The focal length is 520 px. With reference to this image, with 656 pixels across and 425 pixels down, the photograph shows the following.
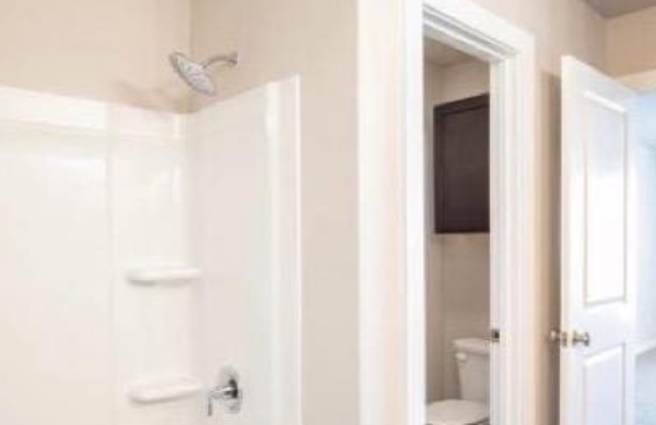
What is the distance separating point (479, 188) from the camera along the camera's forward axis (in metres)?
2.70

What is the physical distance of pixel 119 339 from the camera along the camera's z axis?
1.93 metres

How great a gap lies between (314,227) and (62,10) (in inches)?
49.7

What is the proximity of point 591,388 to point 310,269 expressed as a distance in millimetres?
1382

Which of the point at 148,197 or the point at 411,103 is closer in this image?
the point at 411,103

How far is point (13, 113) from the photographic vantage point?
1776mm

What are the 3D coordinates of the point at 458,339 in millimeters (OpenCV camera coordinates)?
(775, 757, 3001)

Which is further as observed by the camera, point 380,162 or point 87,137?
point 87,137

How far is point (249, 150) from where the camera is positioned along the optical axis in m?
1.82

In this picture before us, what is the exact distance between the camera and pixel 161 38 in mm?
2192

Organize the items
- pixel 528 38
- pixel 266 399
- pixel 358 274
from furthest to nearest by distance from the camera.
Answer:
pixel 528 38
pixel 266 399
pixel 358 274

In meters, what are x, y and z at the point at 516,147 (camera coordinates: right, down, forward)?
(0.73, -0.25, 2.00)

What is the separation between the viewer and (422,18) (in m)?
1.67

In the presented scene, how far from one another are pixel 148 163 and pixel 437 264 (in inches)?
70.6

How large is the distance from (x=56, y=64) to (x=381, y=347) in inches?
60.7

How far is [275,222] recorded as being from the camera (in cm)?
170

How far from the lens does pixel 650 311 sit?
6.02m

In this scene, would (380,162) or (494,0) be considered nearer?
(380,162)

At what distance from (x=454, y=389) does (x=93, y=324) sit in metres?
2.09

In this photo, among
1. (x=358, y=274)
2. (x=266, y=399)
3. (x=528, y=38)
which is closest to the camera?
(x=358, y=274)

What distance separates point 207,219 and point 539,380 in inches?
59.4

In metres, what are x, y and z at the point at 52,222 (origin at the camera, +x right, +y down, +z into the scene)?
(-0.96, 0.04, 1.84)

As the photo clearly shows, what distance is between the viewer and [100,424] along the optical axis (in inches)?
73.4
